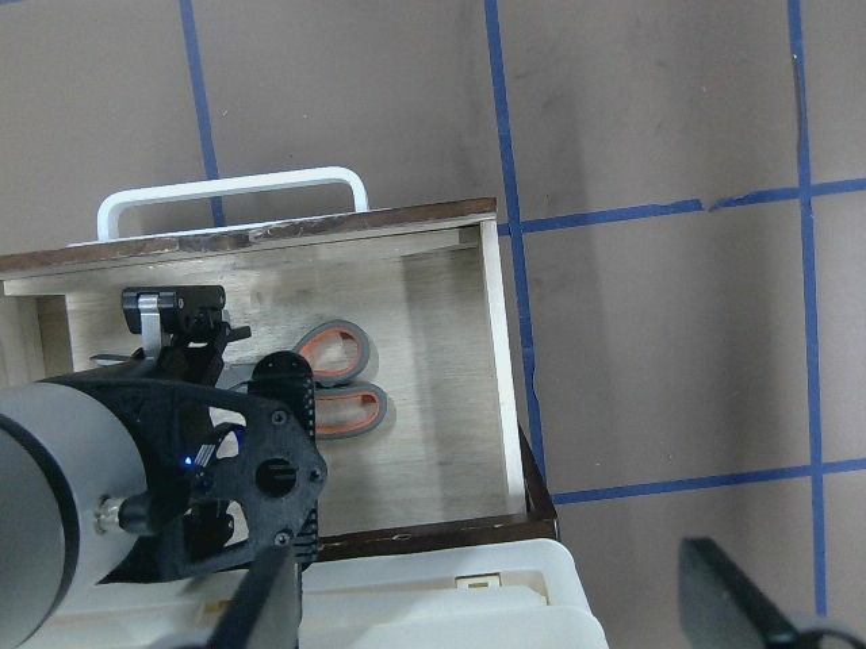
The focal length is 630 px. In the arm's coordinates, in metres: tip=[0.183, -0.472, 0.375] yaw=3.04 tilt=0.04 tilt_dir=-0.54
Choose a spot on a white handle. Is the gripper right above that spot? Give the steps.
White handle: at (118, 202)
Spot straight below the gripper: (467, 381)
Error right in the picture: about -0.216 m
Error up in the picture: about 0.121 m
Picture right, in the arm's axes = (cos(yaw), sin(yaw)) = (cos(3.04), sin(3.04)) = (-0.995, 0.101)
Picture up, in the arm's axes = (-sin(yaw), cos(yaw)) = (-0.101, -0.995)
Move = error right * picture right + error up * picture up = -0.216 * (-0.995, 0.101) + 0.121 * (-0.101, -0.995) = (0.203, -0.142) m
Target = tip + move = (0.183, -0.472) + (0.203, -0.142) = (0.386, -0.614) m
Distance to move = sqrt(0.203^2 + (-0.142)^2) = 0.248 m
Lined up (within 0.02 m)? 0.248 >= 0.02, so no
